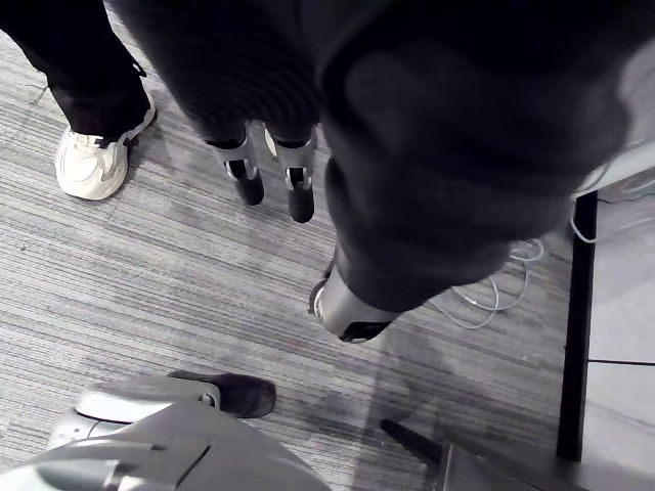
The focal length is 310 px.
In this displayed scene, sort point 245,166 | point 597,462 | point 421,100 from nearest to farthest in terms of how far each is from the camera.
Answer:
point 421,100 < point 245,166 < point 597,462

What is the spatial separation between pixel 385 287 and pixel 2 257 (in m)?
0.722

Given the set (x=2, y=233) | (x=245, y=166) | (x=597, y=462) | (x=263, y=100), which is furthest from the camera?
(x=597, y=462)

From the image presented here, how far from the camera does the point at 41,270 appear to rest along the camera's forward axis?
1.775 ft

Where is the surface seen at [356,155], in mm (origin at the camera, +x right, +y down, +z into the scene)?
(5, -26, 80)

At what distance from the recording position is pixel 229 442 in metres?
0.187

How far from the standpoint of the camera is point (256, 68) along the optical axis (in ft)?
0.278

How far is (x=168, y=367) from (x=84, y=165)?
393mm

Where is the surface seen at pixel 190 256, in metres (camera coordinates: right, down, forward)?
(-0.285, 0.002, 0.605)

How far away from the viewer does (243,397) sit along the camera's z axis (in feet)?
1.780

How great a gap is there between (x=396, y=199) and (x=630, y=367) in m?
0.870

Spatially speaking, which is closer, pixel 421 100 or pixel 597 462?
pixel 421 100

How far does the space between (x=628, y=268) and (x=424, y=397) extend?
0.566 meters

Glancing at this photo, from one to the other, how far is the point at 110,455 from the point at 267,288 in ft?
1.590

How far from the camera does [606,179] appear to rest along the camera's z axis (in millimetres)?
806

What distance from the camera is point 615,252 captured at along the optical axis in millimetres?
762

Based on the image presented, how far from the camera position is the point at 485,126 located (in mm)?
64

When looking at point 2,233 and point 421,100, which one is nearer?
point 421,100

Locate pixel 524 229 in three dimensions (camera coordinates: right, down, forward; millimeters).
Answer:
(51, -7, 85)

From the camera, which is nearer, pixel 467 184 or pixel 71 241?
pixel 467 184

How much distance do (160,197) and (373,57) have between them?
657mm

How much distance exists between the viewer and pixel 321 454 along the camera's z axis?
0.599 m

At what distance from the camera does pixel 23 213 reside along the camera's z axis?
0.548 m
